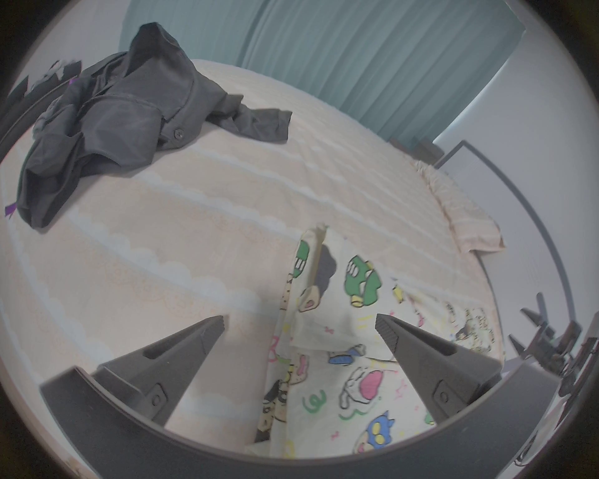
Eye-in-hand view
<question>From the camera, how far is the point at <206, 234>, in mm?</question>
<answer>126</answer>
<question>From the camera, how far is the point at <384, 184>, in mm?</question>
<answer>373</answer>
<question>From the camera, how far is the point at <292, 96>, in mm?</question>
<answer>561</answer>
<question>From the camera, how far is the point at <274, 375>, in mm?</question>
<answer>92</answer>
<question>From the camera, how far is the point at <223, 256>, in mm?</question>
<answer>123</answer>
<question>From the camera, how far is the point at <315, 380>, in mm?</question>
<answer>95</answer>
